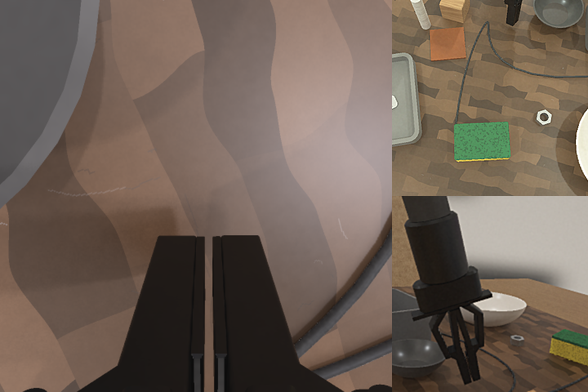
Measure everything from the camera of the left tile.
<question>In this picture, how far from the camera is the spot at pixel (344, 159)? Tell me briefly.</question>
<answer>Roughly 14.3 centimetres.</answer>
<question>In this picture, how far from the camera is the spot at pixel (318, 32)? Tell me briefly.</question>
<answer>Roughly 13.2 centimetres.</answer>
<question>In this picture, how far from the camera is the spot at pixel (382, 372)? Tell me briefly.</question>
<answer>Roughly 16.6 centimetres.</answer>
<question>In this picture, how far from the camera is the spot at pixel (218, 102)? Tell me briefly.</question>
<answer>Roughly 12.8 centimetres.</answer>
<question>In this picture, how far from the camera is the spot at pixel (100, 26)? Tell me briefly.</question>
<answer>Roughly 11.6 centimetres.</answer>
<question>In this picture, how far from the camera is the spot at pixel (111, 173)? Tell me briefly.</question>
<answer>Roughly 12.4 centimetres.</answer>
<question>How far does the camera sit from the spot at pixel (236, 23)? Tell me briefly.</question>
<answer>The depth is 12.5 centimetres.</answer>
